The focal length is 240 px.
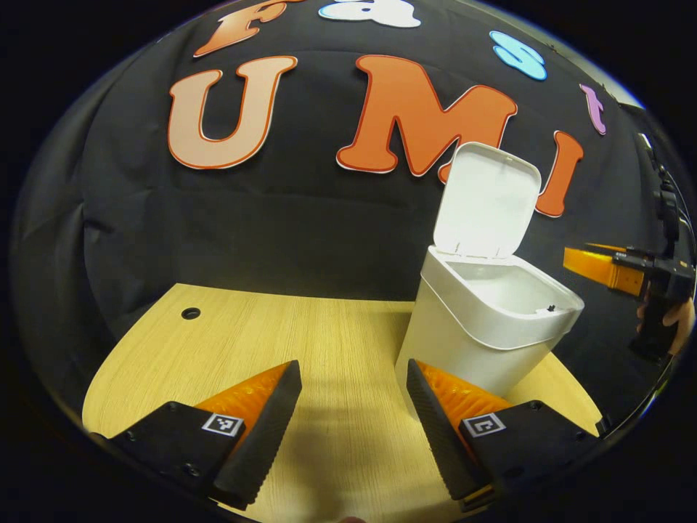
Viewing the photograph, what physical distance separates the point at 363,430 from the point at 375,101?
26.53 inches

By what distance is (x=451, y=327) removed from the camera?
9.58 inches

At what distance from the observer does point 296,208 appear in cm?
47.3

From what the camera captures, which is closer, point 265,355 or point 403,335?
point 265,355

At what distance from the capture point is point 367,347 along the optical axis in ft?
1.61

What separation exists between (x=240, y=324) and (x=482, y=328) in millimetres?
512

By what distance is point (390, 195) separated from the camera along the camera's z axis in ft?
1.52

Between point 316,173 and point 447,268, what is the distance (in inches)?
12.74

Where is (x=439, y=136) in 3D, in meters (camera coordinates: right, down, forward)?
(0.182, -0.288, 0.383)

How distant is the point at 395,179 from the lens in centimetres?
44.3

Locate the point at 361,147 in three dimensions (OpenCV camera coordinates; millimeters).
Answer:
(25, -252, 401)

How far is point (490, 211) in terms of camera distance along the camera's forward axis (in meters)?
0.31

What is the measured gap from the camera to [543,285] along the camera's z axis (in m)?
0.27

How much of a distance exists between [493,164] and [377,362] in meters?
0.47

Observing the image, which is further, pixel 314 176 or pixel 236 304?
pixel 236 304

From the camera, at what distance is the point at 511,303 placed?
1.135 ft

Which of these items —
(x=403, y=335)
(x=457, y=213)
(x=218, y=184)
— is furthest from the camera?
(x=403, y=335)

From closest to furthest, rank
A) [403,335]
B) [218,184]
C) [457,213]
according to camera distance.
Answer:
[457,213] → [218,184] → [403,335]

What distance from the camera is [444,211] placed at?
31.4 centimetres

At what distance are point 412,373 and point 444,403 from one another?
0.05m

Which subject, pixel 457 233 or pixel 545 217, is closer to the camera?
pixel 457 233

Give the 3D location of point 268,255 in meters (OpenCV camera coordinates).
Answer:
(-0.192, -0.018, 0.539)

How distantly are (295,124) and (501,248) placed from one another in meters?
0.46
